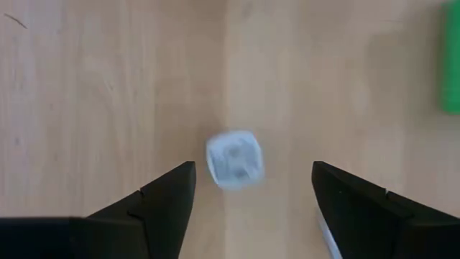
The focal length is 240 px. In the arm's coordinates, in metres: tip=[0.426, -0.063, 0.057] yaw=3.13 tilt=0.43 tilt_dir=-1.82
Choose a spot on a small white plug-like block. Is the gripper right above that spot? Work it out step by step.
Small white plug-like block: at (235, 160)
Going straight down, the gripper lands at: (250, 170)
Error right in the image ≈ -0.008 m
Error up in the image ≈ 0.005 m
Image right, in the arm's axes = (cos(yaw), sin(yaw)) = (cos(3.13), sin(3.13)) = (-1.000, 0.012)
Image up, in the arm's axes = (-sin(yaw), cos(yaw)) = (-0.012, -1.000)
Move = error right × image right + error up × image up = -0.008 × (-1.000, 0.012) + 0.005 × (-0.012, -1.000) = (0.008, -0.005) m
Goal = tip + move = (0.426, -0.063) + (0.008, -0.005) = (0.434, -0.068) m
Length of the move = √(0.008² + (-0.005)²) = 0.009 m
Lined up (within 0.02 m)? 0.009 < 0.02, so yes
